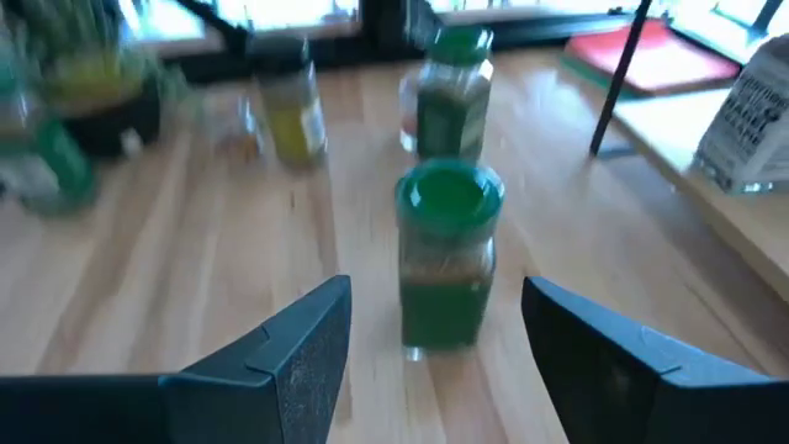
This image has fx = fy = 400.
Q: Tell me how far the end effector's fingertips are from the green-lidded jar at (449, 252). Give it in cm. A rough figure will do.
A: About 6 centimetres from the green-lidded jar at (449, 252).
